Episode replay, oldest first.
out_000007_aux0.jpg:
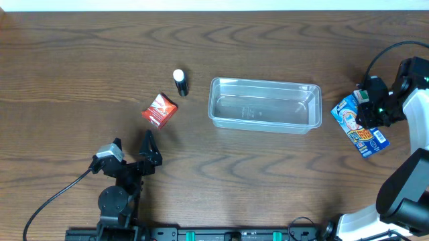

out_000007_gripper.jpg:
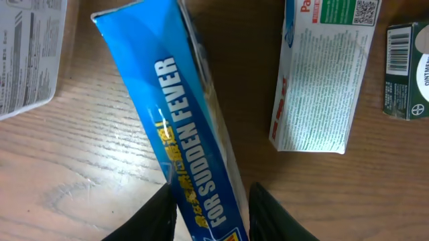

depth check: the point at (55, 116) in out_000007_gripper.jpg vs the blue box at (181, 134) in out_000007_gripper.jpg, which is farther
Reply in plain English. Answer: The point at (55, 116) in out_000007_gripper.jpg is more distant.
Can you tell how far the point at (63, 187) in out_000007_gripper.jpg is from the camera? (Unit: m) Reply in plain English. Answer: It's 0.201 meters away.
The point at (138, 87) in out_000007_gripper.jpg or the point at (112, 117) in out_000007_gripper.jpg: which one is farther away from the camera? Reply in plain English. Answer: The farther one is the point at (112, 117) in out_000007_gripper.jpg.
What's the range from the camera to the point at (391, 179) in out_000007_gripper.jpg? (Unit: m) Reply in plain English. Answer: 0.187 meters, roughly.
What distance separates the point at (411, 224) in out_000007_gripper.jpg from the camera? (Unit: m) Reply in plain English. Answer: It's 0.199 meters away.
